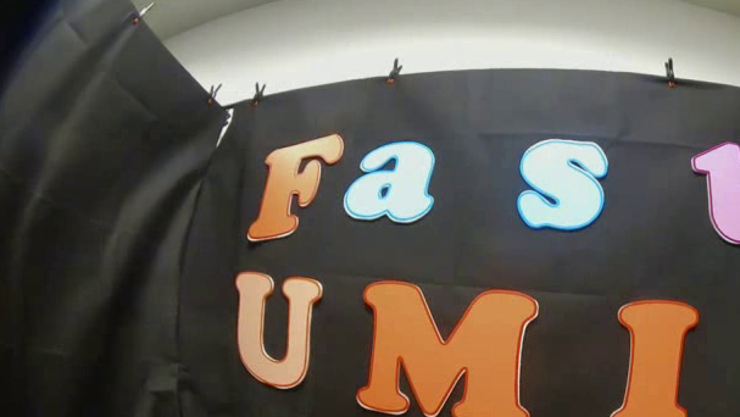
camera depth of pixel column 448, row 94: 116.6 cm.
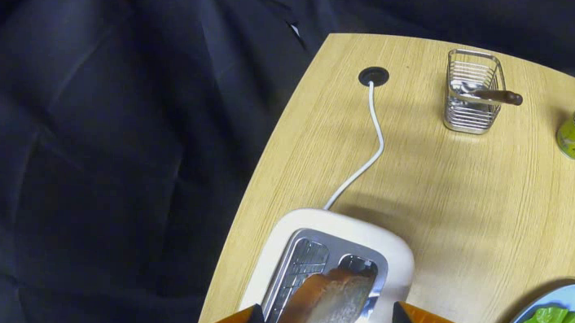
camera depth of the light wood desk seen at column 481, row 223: 28.1 cm.
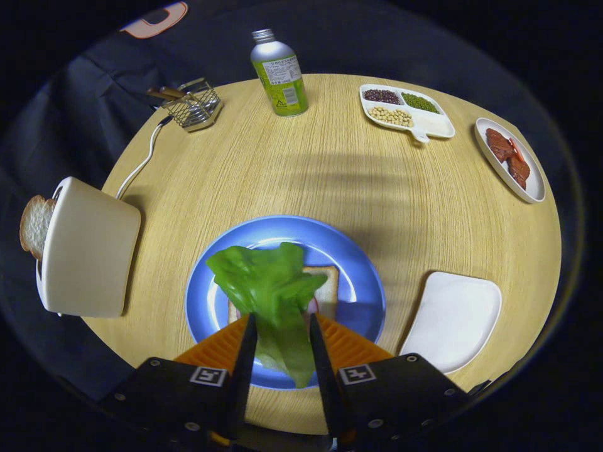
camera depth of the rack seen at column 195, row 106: 28.6 cm.
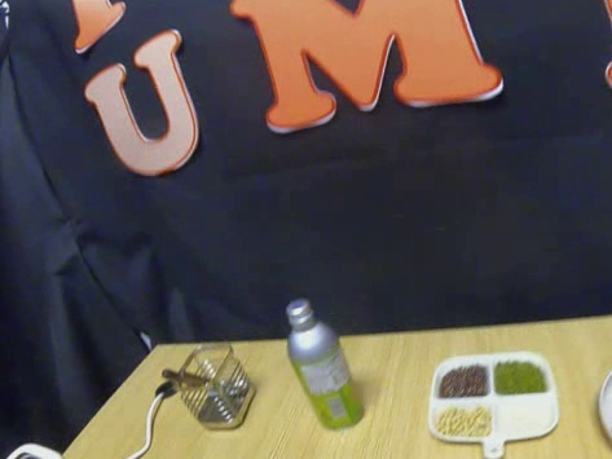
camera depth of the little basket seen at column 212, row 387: 54.2 cm.
